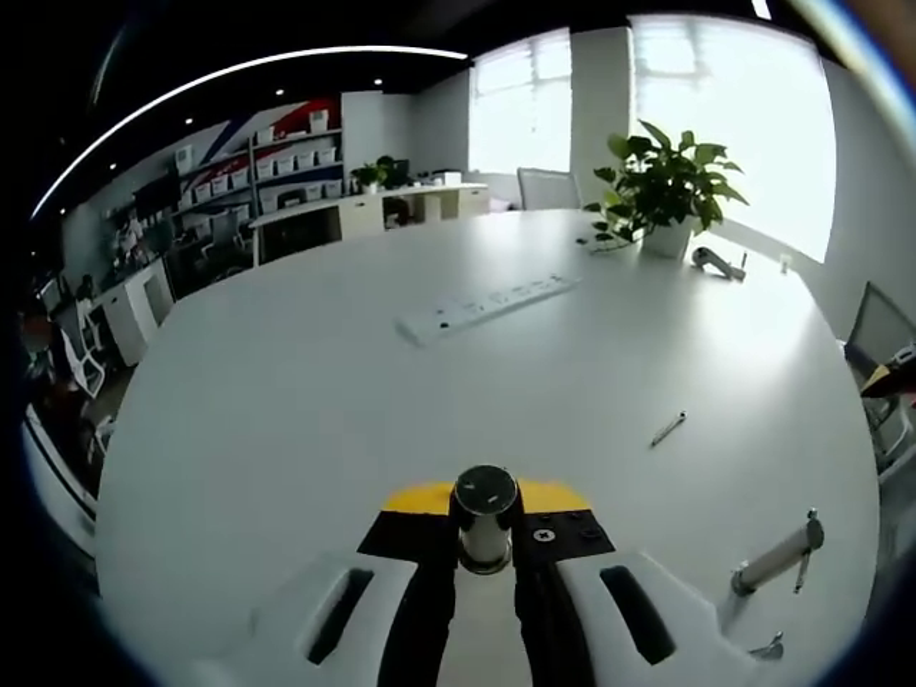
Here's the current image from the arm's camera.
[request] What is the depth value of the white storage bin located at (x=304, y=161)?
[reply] 341.1 cm
